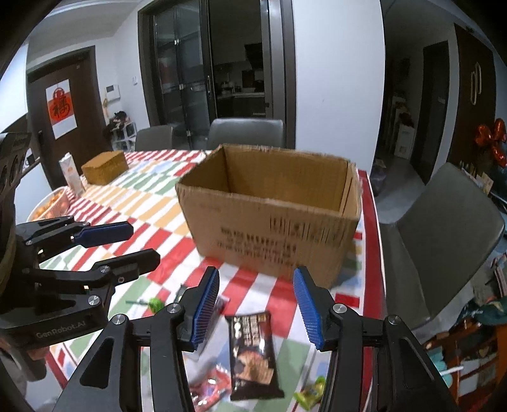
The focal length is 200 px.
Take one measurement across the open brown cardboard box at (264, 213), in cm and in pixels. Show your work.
Real span ≈ 20.3 cm
Edge pixels: (253, 270), (278, 148)
Span in the image = √((278 − 253)² + (270 − 148)²) = 125 px
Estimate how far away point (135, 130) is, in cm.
184.2
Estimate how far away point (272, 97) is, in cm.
140.3
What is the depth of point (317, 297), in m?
0.090
